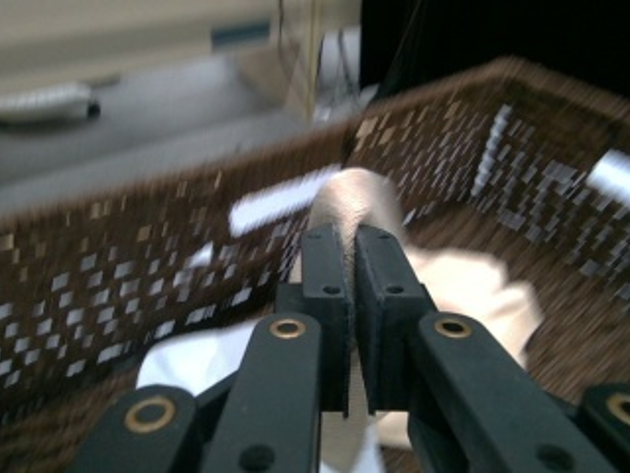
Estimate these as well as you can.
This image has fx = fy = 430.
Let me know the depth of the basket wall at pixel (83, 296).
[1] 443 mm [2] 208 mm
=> 2
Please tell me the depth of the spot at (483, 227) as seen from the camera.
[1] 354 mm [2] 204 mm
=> 1
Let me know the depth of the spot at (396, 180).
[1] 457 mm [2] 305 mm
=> 2
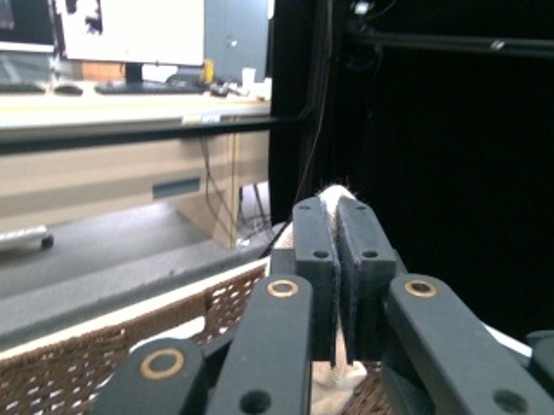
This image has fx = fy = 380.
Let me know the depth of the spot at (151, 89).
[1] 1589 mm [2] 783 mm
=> 1
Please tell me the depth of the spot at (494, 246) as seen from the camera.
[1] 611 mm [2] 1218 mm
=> 2
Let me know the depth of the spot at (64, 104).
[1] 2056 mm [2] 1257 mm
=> 2
